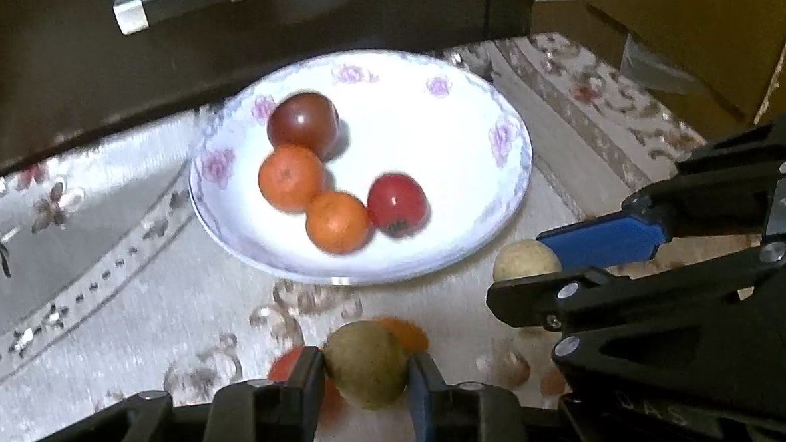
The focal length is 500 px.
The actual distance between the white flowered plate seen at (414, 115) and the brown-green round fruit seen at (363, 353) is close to twenty centimetres.
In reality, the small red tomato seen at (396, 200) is three centimetres wide.
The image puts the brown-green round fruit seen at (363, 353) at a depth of fourteen centimetres.
